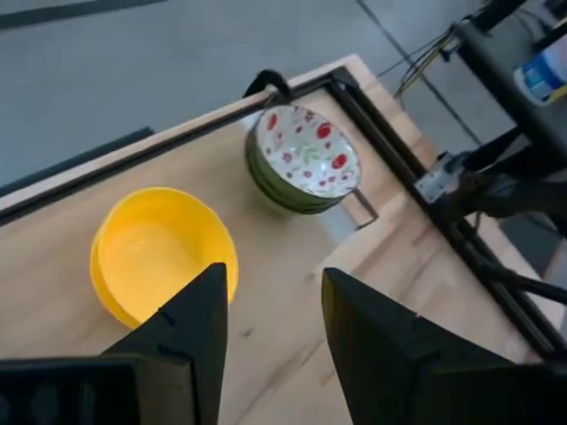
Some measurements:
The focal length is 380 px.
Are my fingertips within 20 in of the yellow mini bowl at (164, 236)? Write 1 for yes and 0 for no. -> 1
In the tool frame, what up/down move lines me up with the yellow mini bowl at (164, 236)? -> down 3.3 in
